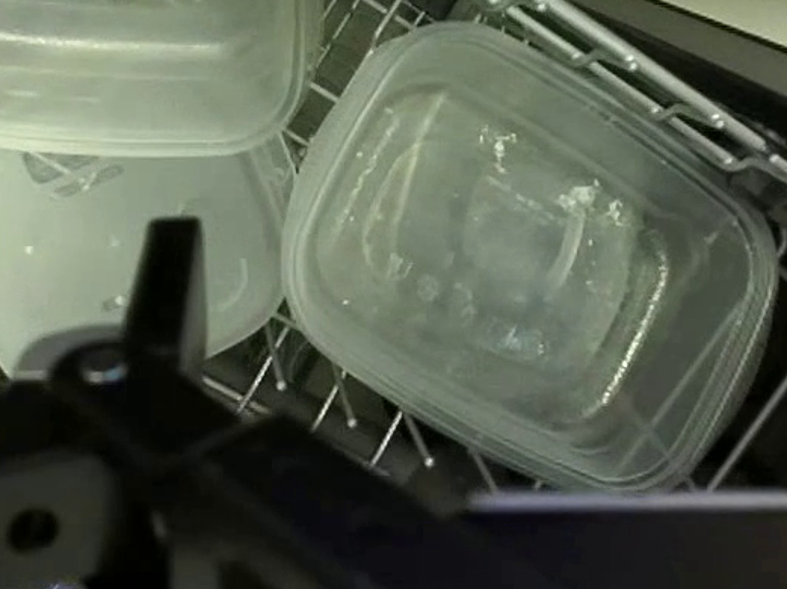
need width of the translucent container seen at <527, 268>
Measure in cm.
15.9
